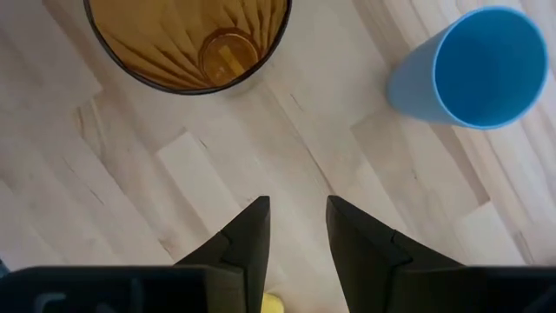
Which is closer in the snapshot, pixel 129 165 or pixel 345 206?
pixel 345 206

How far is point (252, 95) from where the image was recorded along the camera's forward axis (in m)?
0.281

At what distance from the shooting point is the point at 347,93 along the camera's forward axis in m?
0.284

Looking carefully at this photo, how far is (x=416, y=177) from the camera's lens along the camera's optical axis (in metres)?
0.297

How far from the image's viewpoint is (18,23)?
10.45 inches

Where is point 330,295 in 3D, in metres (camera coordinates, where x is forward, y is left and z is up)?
(0.309, -0.061, -0.151)

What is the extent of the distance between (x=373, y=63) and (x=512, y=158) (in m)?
0.185

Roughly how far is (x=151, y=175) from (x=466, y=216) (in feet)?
1.116

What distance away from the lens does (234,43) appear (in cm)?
27.3

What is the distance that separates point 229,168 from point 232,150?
0.71 inches

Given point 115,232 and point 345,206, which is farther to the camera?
point 115,232

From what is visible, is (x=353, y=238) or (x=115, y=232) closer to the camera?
(x=353, y=238)

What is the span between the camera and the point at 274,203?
0.295 metres

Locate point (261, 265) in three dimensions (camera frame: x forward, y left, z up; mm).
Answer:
(82, 4, -31)

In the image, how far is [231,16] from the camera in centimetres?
26.9

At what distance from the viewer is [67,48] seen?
27.0cm

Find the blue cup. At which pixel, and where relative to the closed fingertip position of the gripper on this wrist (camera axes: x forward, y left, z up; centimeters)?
[474,70], offset (12.8, -15.9, 9.3)

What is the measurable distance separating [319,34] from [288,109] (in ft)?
0.258
